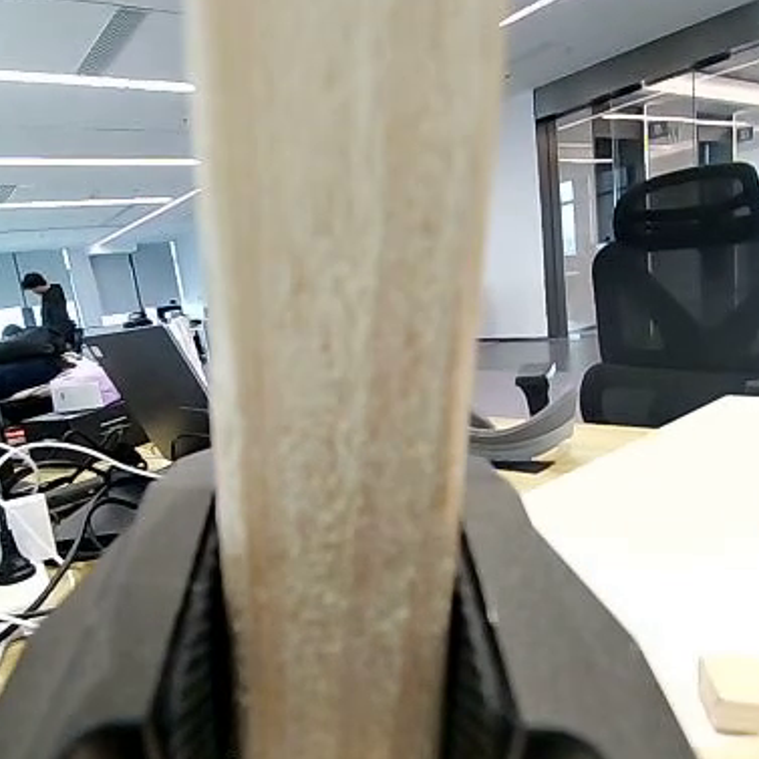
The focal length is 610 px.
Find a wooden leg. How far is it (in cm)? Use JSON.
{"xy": [349, 57], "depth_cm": 4.8}
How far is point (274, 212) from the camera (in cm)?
5.1
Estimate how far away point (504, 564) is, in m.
0.065
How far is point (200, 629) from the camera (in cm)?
6.1
